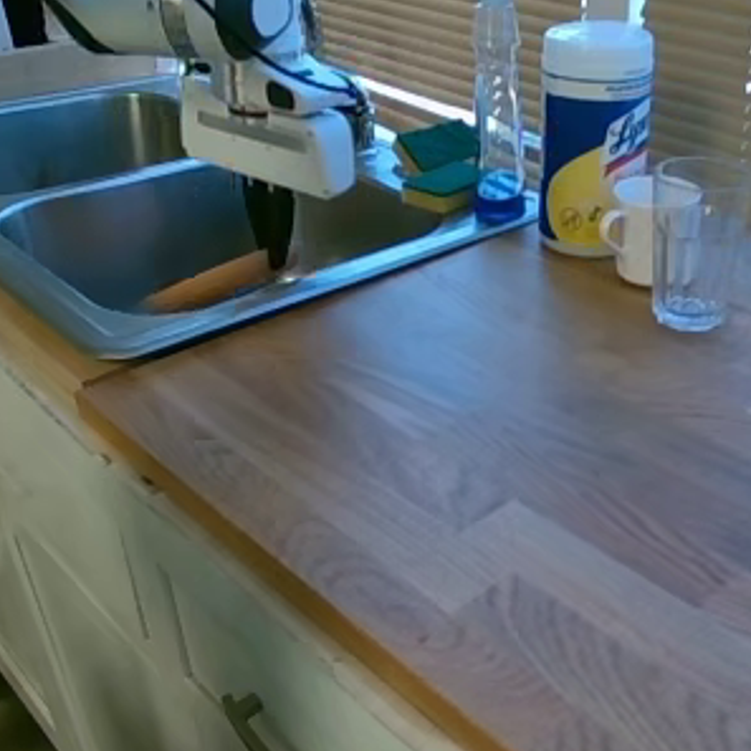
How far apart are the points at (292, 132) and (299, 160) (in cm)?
2.6
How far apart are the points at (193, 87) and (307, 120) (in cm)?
15.7
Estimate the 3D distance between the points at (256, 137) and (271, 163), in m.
0.027
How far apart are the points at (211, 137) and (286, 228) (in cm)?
11.2
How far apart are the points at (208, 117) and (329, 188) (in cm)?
16.2
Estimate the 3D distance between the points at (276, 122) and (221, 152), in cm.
10.1
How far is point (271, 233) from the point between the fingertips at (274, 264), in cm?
4.2
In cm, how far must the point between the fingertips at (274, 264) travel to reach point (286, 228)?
4.4
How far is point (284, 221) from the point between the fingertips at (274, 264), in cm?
5.4
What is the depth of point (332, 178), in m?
0.913
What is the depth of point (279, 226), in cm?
99.3
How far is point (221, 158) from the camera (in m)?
0.981
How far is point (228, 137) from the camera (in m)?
0.963
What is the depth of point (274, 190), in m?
0.968
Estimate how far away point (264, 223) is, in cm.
99.9
